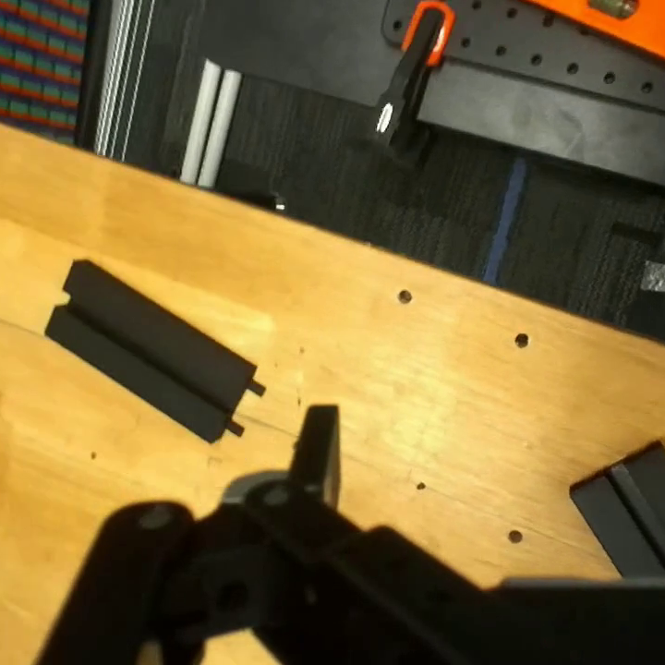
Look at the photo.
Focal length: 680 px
Ranked by vertical place in the image, with rank 1 nearest the top edge, which of the grooved matte-black rectangular bar at (636, 501) or the grooved black bar at (210, 370) has the lower-numbered rank?
The grooved black bar.

If you read the photo like a line of English text, does the grooved matte-black rectangular bar at (636, 501) come before or after the middle?
After.

With left and right reversed by mistake, which of the grooved black bar at (210, 370) or the grooved matte-black rectangular bar at (636, 501) would be picked as 'the one on the right'?
The grooved black bar.

